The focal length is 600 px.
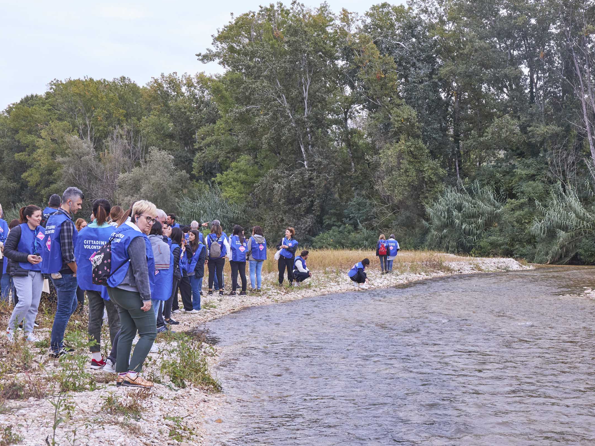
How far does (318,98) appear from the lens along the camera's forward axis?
156 ft

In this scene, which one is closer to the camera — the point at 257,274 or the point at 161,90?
the point at 257,274

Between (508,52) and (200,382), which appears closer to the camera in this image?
(200,382)

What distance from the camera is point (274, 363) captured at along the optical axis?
9974 mm

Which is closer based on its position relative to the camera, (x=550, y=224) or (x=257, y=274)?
(x=257, y=274)

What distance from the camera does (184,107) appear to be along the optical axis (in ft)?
210

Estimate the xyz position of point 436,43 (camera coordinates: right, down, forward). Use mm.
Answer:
(10976, -14158, 47745)

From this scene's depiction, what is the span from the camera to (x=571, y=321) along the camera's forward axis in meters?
13.4

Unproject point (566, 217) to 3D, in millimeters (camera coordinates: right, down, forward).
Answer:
(15811, -329, 34860)

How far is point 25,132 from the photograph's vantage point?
76.7 m

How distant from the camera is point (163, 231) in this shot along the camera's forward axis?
11.0 metres

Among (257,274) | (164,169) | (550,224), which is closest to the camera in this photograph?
(257,274)

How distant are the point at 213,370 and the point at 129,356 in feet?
8.41

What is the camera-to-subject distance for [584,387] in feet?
25.6

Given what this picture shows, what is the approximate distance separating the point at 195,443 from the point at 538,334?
27.3 feet

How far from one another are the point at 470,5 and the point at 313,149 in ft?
52.4

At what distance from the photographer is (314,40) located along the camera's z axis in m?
48.5

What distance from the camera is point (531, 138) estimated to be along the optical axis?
4175cm

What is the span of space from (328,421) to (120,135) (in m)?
66.6

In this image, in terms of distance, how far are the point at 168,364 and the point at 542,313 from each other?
10.3 meters

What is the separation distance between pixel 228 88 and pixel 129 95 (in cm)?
2397

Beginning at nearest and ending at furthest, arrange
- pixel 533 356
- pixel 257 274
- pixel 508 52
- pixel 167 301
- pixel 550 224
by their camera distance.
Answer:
pixel 533 356 → pixel 167 301 → pixel 257 274 → pixel 550 224 → pixel 508 52

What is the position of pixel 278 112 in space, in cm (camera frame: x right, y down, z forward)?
(-148, -853, 4716)
